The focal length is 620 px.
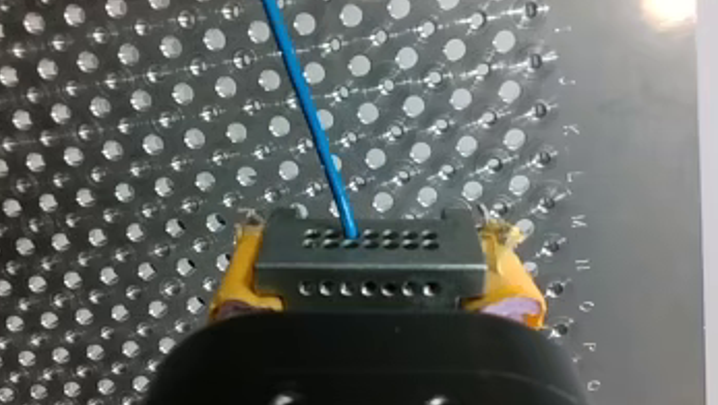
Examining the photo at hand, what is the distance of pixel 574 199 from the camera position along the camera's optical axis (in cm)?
26.7

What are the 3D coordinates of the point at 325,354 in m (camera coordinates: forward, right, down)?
(0.080, -0.004, 0.020)

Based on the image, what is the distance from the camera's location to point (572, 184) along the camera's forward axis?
0.265 metres

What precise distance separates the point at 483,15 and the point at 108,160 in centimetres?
18.1

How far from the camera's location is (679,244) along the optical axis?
0.265m

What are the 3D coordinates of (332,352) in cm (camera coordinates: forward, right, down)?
(8.1, -0.4, 2.0)

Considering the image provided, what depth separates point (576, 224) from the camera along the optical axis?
0.884 ft

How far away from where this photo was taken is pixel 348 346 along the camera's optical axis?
3.22 inches

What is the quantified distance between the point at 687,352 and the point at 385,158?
16.2 centimetres

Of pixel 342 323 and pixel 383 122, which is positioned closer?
pixel 342 323

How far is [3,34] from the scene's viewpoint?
284mm

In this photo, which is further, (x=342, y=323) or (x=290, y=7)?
(x=290, y=7)

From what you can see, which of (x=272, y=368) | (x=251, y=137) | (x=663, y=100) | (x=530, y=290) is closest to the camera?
(x=272, y=368)

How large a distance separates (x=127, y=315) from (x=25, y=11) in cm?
15.0

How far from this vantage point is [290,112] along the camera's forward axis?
27.4 centimetres

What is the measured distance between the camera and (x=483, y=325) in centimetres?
8.6

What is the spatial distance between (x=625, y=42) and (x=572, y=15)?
0.079 ft

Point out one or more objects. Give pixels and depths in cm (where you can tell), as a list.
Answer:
- black connector (367,259): 12.0 cm
- blue cable (292,69)
